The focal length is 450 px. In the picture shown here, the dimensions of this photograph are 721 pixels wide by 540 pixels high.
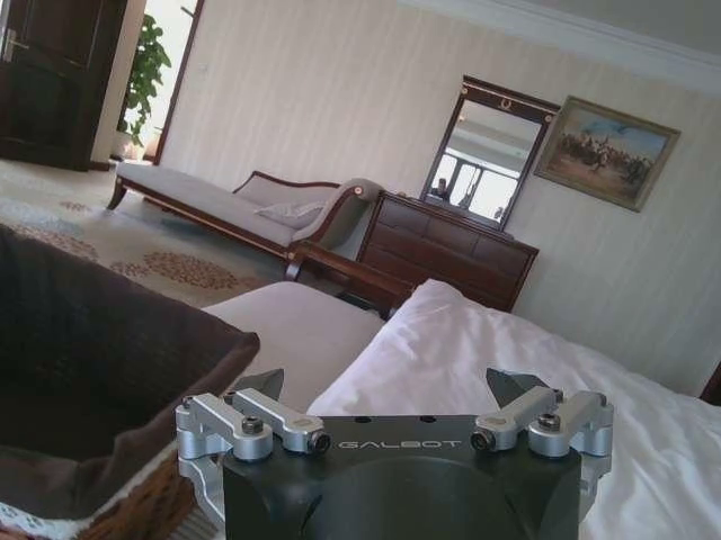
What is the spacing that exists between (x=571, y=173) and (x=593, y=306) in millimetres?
1016

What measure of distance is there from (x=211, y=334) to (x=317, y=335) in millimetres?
708

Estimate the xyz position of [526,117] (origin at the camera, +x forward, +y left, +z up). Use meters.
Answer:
(3.259, -1.210, 1.170)

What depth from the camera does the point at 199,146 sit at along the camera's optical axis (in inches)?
151.56

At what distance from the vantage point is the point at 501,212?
3390 millimetres

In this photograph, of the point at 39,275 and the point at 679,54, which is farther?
the point at 679,54

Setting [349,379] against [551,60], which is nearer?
[349,379]

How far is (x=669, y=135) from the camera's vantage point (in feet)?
10.184

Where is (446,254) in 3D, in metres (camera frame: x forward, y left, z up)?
(3.074, -0.582, 0.146)

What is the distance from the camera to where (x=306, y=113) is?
11.909 feet

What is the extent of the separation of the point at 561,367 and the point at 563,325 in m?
2.519

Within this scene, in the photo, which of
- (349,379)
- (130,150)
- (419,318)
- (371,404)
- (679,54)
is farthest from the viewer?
(130,150)

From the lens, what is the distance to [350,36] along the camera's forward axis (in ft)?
11.424

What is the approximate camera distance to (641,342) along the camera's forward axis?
3314 mm

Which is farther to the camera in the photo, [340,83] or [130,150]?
[130,150]

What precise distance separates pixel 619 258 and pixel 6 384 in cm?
360.5

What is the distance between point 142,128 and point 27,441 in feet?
16.977

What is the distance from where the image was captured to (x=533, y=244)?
11.154 ft

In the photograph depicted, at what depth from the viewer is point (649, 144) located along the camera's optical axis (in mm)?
3140

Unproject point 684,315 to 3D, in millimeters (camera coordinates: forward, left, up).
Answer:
(3227, -2359, -291)

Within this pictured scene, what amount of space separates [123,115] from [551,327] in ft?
15.418

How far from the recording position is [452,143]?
11.150ft

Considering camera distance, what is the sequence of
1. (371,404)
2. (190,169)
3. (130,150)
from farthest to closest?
(130,150), (190,169), (371,404)
